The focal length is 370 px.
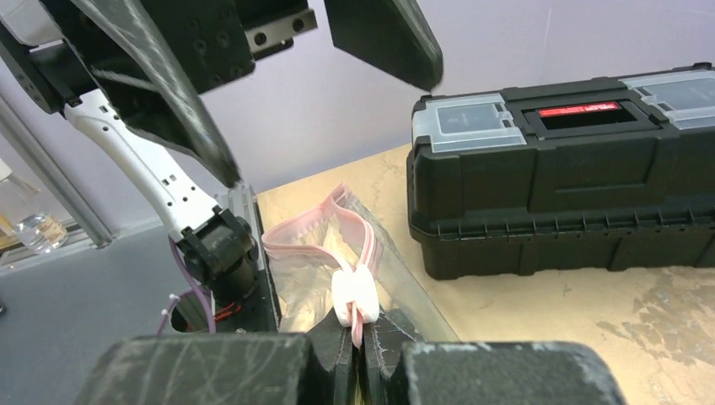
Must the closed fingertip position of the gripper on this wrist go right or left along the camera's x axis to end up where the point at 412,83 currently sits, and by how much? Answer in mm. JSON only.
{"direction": "right", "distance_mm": 20}

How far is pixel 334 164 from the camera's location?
840 mm

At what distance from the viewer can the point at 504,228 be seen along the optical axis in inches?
17.15

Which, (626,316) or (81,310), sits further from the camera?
(81,310)

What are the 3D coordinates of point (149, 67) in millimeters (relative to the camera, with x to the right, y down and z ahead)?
(-59, -38, 100)

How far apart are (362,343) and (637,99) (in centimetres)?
50.2

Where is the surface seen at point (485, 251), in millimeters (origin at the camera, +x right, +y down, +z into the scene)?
(158, 57, 476)

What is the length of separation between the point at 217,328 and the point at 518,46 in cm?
83.1

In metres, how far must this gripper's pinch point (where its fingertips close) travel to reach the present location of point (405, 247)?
0.453

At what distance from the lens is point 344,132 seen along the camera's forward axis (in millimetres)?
802

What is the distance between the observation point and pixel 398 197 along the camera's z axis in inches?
27.47

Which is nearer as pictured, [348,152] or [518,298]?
[518,298]

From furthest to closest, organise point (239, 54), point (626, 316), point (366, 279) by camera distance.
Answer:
point (626, 316) > point (239, 54) > point (366, 279)

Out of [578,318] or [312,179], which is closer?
[578,318]

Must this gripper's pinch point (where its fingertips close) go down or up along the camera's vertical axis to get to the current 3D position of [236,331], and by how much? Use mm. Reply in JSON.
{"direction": "down", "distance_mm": 134}

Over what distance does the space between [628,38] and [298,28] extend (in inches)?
28.86

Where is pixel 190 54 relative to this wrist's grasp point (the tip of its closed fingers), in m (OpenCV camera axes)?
(-0.070, -0.100, 0.006)

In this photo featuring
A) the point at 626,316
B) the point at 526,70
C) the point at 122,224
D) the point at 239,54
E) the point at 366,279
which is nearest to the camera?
the point at 366,279

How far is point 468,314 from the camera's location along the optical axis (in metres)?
0.483

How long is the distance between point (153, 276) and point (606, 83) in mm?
756

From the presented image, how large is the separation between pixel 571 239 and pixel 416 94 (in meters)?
0.492

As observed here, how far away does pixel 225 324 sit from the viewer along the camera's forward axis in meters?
0.516

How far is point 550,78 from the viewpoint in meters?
0.862

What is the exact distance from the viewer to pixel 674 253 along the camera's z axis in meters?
0.460

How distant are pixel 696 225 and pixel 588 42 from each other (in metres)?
0.495

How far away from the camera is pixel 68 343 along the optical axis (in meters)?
0.547

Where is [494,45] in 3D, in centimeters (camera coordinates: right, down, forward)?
(28.9, -35.7, 80.3)
